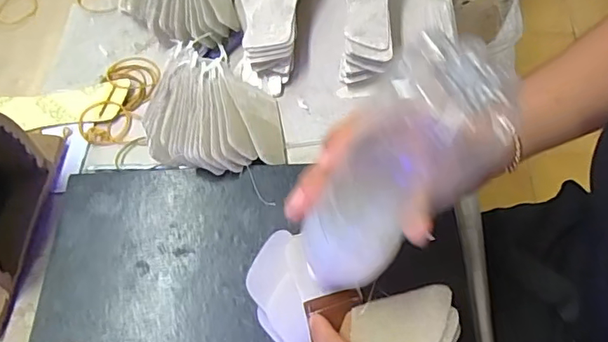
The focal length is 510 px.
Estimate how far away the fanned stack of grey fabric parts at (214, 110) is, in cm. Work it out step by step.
Edge pixels: (143, 119), (281, 119)
True size ≈ 11.7 cm
Apparent size = 281 - 143 = 138 px
Depth = focal length × true size / apparent size = 510 × 11.7 / 138 = 43.2 cm
